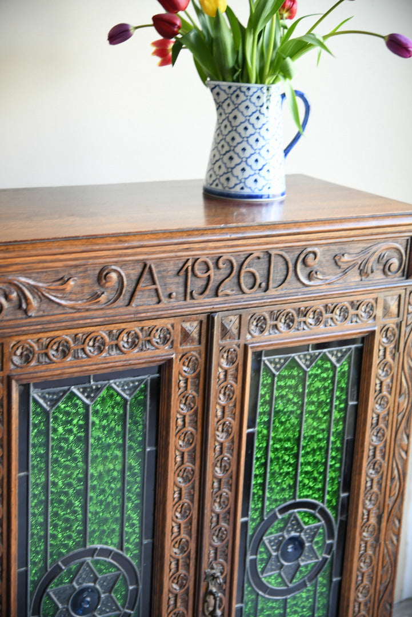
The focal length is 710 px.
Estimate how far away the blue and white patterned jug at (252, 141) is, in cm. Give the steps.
Opposite edges: (252, 84), (252, 201)
Physical size: about 23.3 cm
Size in the image = 201 - 84 = 117 px
Distance = focal length * physical size / size in the image = 710 * 23.3 / 117 = 141.4 cm
